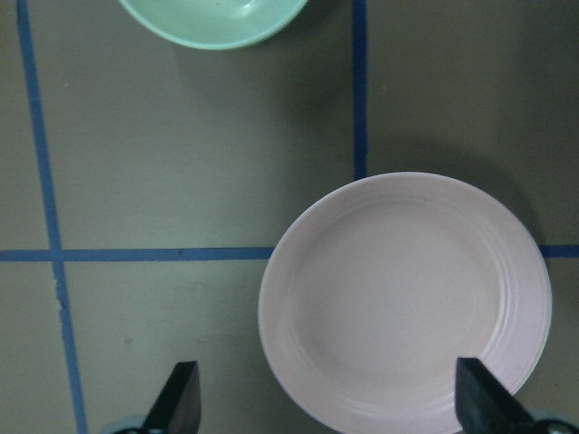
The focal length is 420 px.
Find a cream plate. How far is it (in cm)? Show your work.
Location: (407, 273)
Opposite edges: (259, 303), (550, 303)
Size in pixels = 550 − 259 = 291 px
Physical size ≈ 20.6 cm
Depth = focal length × physical size ÷ size in pixels = 420 × 20.6 ÷ 291 = 29.7 cm
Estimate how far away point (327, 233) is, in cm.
30.7
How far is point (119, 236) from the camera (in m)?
0.333
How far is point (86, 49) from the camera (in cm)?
31.0
